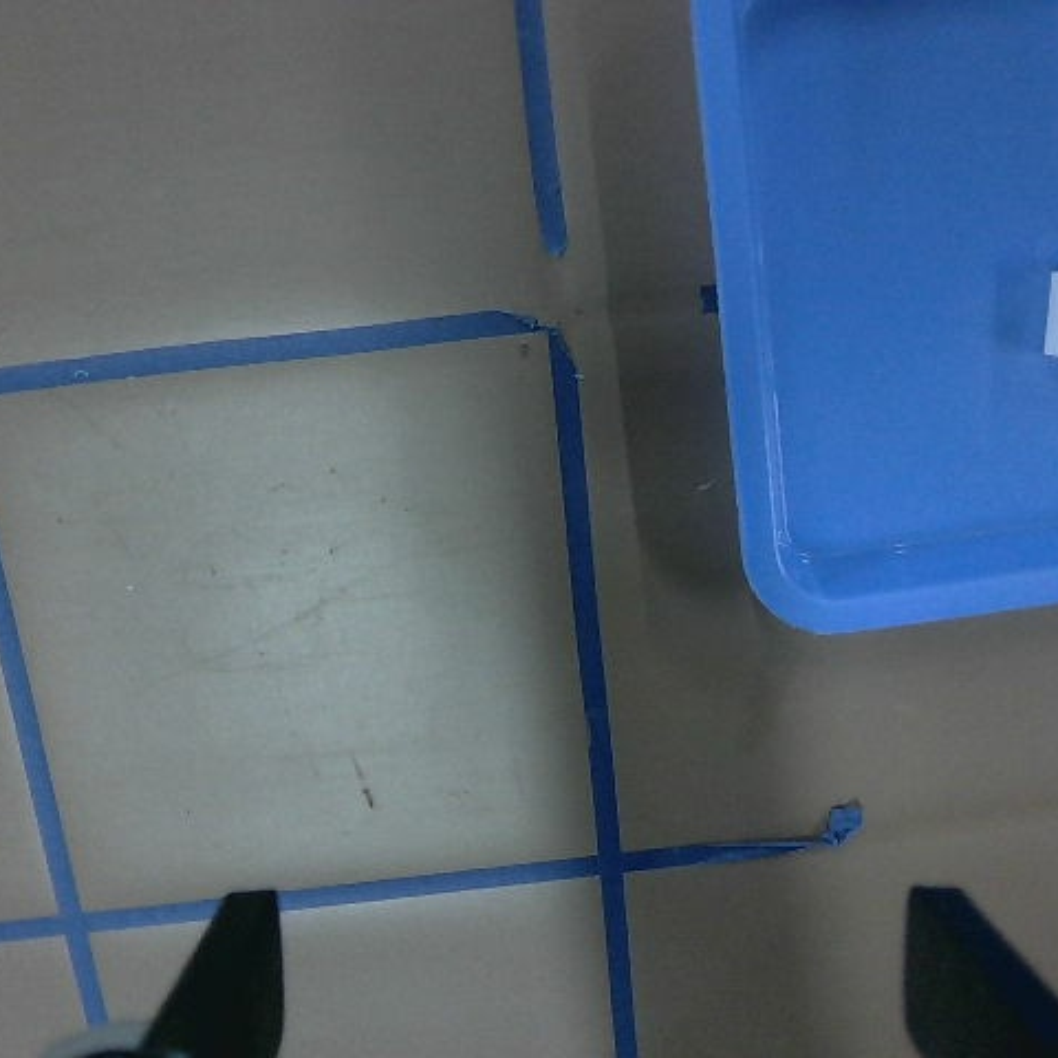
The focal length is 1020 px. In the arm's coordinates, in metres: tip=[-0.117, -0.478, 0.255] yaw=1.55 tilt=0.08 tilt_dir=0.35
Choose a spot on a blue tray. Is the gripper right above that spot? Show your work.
Blue tray: at (918, 155)
Going straight down, the gripper lands at: (534, 551)
Offset right in the picture ~ 0.148 m
Offset up in the picture ~ 0.151 m
Picture right, in the arm's axes = (cos(yaw), sin(yaw)) = (cos(1.55), sin(1.55)) = (0.021, 1.000)
Picture up, in the arm's axes = (-sin(yaw), cos(yaw)) = (-1.000, 0.021)
Move = offset right * picture right + offset up * picture up = 0.148 * (0.021, 1.000) + 0.151 * (-1.000, 0.021) = (-0.148, 0.151) m
Goal = tip + move = (-0.117, -0.478) + (-0.148, 0.151) = (-0.265, -0.327) m
Distance to move = sqrt((-0.148)**2 + 0.151**2) = 0.211 m
Lined up (within 0.02 m)? 0.211 >= 0.02, so no
